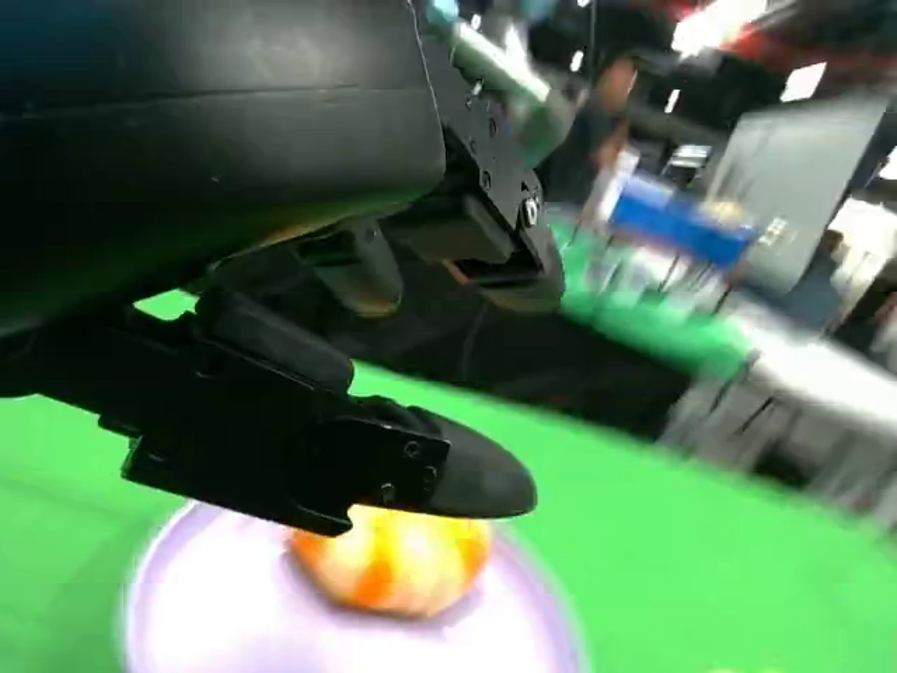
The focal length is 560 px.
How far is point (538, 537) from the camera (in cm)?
36.2
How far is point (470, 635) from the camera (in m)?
0.262
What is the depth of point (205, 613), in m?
0.227
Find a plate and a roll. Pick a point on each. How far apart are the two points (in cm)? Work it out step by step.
Plate: at (170, 604), depth ~ 22.0 cm
Roll: at (395, 560), depth ~ 24.8 cm
Difference in the image plane ~ 8.8 cm
Depth difference = 24.8 - 22.0 = 2.8 cm
Total distance = sqrt(difference in the image plane**2 + depth difference**2) = sqrt(8.8**2 + 2.8**2) = 9.2 cm
